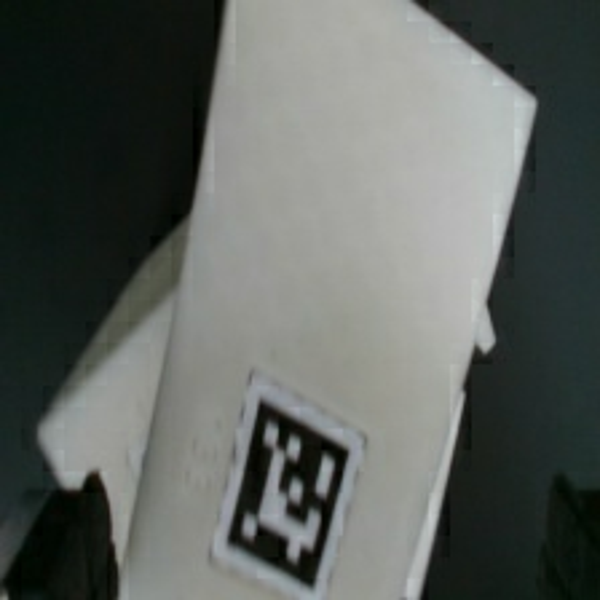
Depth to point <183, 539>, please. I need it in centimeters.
The camera sees point <183, 539> at a depth of 7.9 centimeters.
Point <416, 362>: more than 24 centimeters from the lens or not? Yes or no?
no
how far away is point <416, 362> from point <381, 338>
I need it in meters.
Between point <381, 338> and point <416, 362>, the distance is 0.009 meters.
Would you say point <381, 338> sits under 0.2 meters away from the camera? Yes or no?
yes
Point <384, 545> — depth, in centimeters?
The depth of point <384, 545> is 9.8 centimeters.
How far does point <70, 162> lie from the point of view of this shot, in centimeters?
Point <70, 162> is at a depth of 22.7 centimeters.
